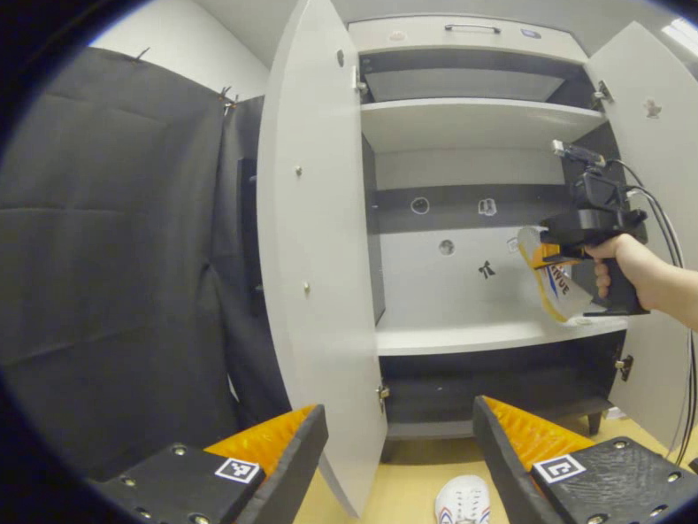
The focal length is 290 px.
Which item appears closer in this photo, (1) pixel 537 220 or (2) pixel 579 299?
(2) pixel 579 299

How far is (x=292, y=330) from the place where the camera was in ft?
0.664

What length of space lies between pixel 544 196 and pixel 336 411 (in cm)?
72.7

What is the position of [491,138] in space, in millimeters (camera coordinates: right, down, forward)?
(331, -349, 563)

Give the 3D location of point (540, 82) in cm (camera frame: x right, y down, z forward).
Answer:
(47.1, -55.8, 46.9)

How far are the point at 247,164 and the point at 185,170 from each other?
89.2 cm

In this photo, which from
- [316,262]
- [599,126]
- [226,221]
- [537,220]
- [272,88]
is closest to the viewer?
[272,88]

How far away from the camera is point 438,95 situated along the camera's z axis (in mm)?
641

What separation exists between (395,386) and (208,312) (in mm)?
690

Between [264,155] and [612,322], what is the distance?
0.598 m

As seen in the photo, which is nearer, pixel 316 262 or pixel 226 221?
pixel 316 262

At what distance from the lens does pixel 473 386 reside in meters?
0.574

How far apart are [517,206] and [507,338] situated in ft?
1.387

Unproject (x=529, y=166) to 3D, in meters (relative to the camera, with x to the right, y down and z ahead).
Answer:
(0.463, -0.295, 0.595)

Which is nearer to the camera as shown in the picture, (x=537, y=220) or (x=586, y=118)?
(x=586, y=118)

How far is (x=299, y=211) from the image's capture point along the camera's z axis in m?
0.234

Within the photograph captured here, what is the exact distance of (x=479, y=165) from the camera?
0.637 m

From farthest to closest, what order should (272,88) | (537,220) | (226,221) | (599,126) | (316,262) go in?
(226,221)
(537,220)
(599,126)
(316,262)
(272,88)

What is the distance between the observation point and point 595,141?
38.9 cm

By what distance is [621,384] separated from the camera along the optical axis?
29.9cm

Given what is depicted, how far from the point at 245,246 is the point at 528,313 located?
55.5cm

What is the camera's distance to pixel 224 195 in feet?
3.162

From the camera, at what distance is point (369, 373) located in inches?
15.95
